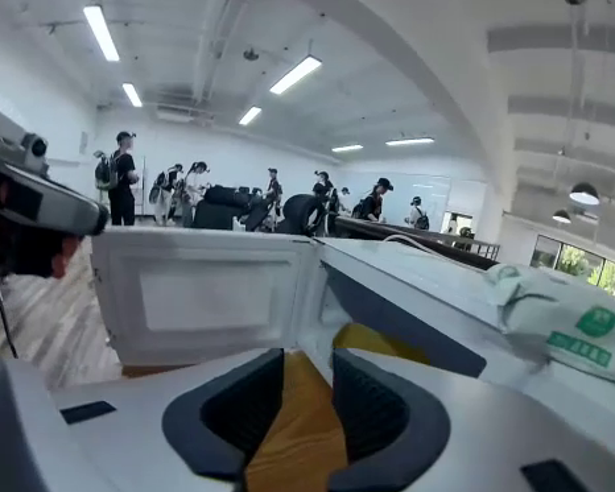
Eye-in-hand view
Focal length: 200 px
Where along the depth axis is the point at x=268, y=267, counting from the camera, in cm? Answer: It's about 32.2cm away.
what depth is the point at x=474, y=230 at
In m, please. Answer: It's about 3.627m away.
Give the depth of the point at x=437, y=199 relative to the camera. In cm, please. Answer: That's 416.3cm.
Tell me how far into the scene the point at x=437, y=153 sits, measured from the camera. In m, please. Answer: Estimated at 4.050m.
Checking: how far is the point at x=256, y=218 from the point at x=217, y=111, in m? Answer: Approximately 4.236m.
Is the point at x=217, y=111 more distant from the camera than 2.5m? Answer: Yes
